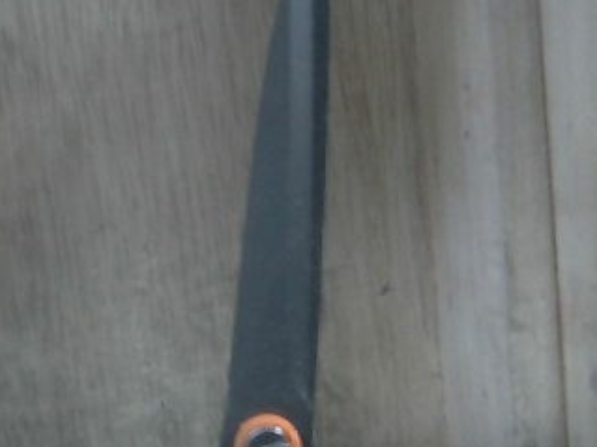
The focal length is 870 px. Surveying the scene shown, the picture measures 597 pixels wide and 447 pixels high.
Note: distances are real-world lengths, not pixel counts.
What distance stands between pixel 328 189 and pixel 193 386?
5.2cm

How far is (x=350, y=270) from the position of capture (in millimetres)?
194

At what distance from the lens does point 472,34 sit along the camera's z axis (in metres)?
0.17

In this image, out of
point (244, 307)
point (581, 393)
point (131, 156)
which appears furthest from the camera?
point (131, 156)

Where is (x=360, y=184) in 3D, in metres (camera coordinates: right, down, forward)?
(0.013, -0.008, 0.193)

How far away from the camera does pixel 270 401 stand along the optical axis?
0.13m

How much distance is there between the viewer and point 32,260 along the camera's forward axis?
0.18 meters

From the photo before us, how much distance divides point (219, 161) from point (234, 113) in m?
0.01

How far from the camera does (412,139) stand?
0.640 ft

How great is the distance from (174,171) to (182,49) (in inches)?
1.00

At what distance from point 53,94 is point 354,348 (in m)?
0.09

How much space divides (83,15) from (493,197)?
8.9cm

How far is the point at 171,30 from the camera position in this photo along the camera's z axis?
18.2cm

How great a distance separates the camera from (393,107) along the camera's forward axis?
0.19m

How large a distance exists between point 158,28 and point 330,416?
92mm

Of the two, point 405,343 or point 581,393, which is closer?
point 581,393

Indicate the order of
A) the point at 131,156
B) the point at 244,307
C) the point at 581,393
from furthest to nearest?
the point at 131,156, the point at 581,393, the point at 244,307

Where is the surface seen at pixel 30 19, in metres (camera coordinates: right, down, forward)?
(-0.055, -0.042, 0.176)

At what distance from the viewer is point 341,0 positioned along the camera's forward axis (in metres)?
0.19

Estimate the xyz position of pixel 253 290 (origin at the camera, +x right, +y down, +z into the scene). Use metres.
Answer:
(-0.007, 0.010, 0.134)

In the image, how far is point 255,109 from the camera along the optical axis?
187mm

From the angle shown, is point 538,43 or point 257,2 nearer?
point 538,43
